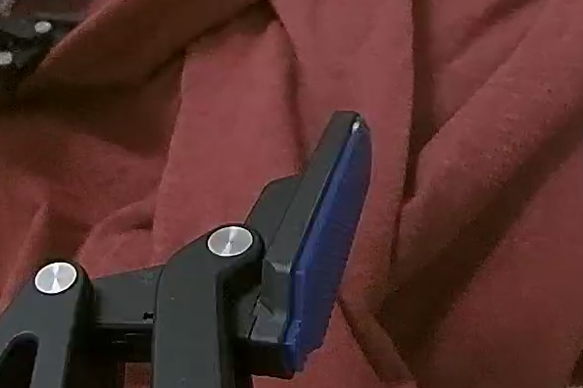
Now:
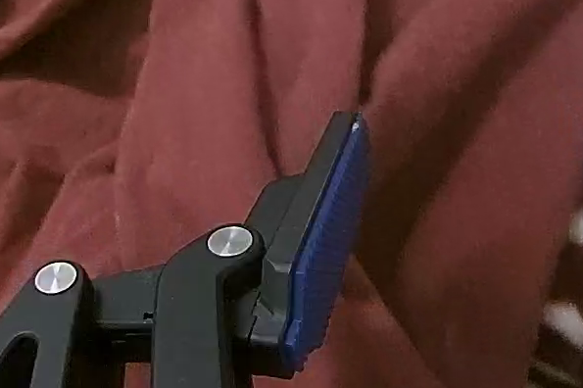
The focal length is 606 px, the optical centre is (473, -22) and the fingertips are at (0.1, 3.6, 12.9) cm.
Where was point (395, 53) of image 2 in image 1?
[438, 145]
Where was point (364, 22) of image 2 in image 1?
[409, 111]
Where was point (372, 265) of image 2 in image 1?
[397, 333]
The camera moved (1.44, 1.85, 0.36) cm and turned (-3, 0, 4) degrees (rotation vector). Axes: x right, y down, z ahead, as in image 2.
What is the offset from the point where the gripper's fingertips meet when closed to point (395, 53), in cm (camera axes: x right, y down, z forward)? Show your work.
Match in image 1: (438, 145)
Lens distortion: too large to triangulate
Estimated depth ~ 16.0 cm
Right of the camera = (x - centre x) * depth / focal length = (395 - 473) * 16.0 / 606 = -2.1 cm
Down from the camera = (y - centre y) * depth / focal length = (53 - (-22)) * 16.0 / 606 = 2.0 cm
Offset = (right, down, depth) - fingertips = (-2.1, 2.0, 16.0) - (0.1, 3.6, 12.9) = (-2.2, -1.6, 3.1) cm
Between the fingers? no
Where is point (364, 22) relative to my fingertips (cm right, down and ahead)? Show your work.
Match in image 1: (409, 111)
Lens distortion: small
Without the rotation = (409, 111) rotated by (3, 0, -4) degrees = (418, 82)
Parallax in y = 82 - 22 = 60 px
Pixels from centre = 82 - (-22) = 104 px
Depth = (focal length * move down - pixels from centre * move ahead) / parallax = (606 * 1.85 - 104 * 0.36) / 60 = (1121.1 - 37.44) / 60 = 1083.66 / 60 = 18.1 cm
Right of the camera = (x - centre x) * depth / focal length = (364 - 473) * 18.1 / 606 = -3.3 cm
Down from the camera = (y - centre y) * depth / focal length = (22 - (-22)) * 18.1 / 606 = 1.3 cm
Offset = (right, down, depth) - fingertips = (-3.3, 1.3, 18.1) - (0.1, 3.6, 12.9) = (-3.4, -2.3, 5.2) cm
Between the fingers? no
